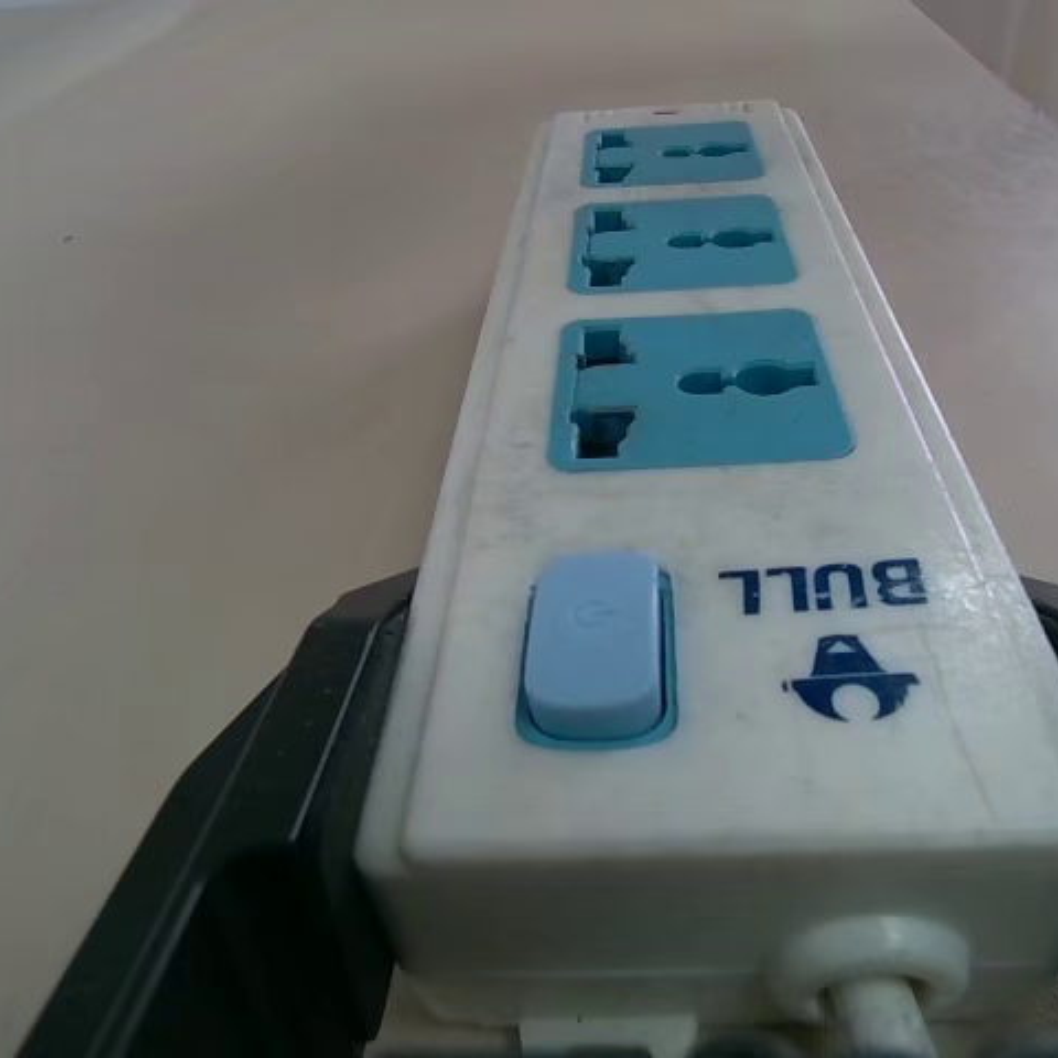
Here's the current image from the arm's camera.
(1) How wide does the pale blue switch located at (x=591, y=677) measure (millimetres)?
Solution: 10 millimetres
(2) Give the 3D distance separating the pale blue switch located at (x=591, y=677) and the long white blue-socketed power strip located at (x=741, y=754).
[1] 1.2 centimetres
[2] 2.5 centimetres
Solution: 1
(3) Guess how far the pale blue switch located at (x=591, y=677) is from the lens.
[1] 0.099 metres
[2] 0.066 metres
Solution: 2
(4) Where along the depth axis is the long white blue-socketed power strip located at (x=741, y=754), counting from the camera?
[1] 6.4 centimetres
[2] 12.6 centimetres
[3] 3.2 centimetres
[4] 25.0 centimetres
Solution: 1
